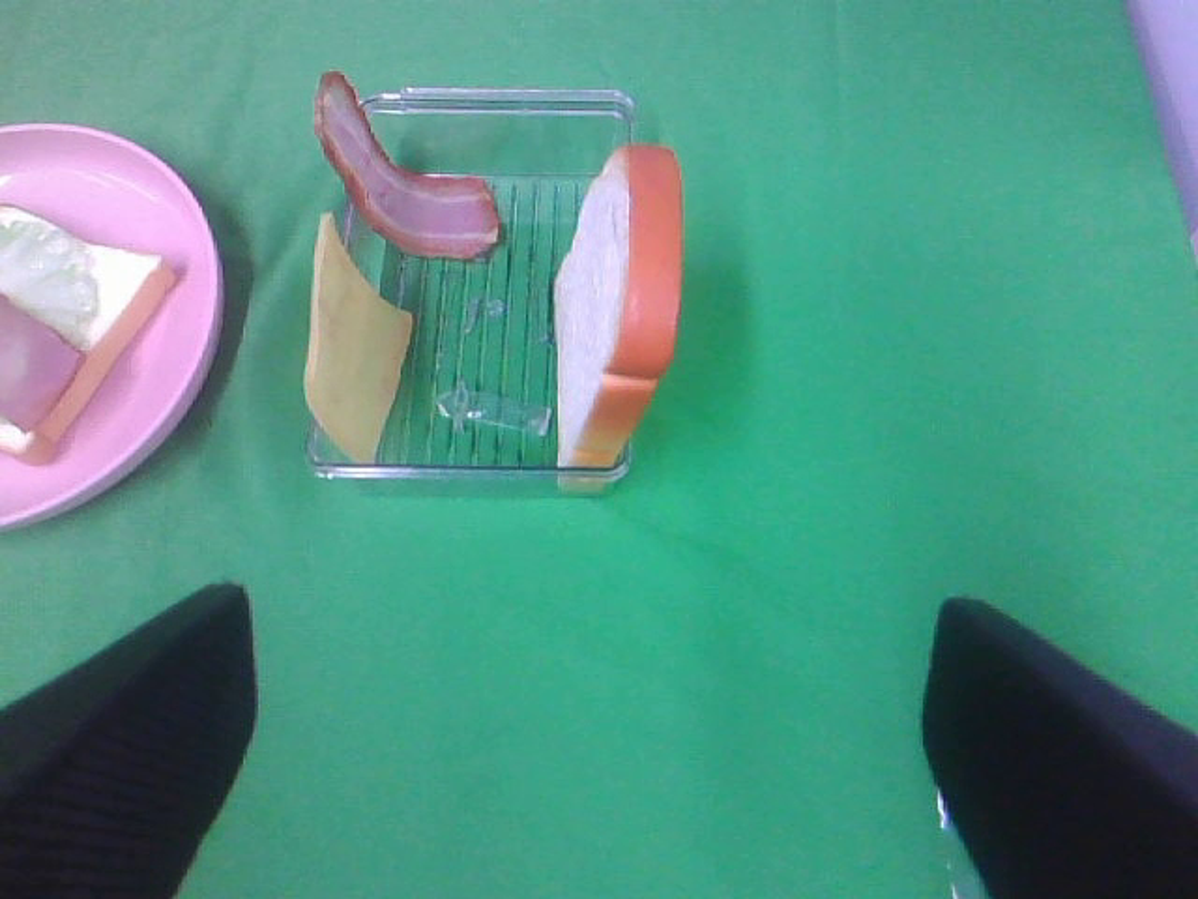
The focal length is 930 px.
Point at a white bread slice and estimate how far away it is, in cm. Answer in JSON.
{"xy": [618, 289], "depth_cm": 31.7}
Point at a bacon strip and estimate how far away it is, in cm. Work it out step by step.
Position in the image: (431, 214)
Endpoints: (315, 120), (488, 248)
Size in the image = √((488 - 315)² + (248 - 120)²) = 215 px
Actual size ≈ 10.2 cm
Distance from the camera = focal length · actual size / size in the image = 930 · 10.2 / 215 = 44.1 cm
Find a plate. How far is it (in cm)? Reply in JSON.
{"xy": [77, 176], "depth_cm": 47.8}
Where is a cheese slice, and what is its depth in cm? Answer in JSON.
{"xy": [360, 336], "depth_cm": 41.8}
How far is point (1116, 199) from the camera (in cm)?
47.8
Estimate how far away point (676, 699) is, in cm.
38.9
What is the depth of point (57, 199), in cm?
47.4
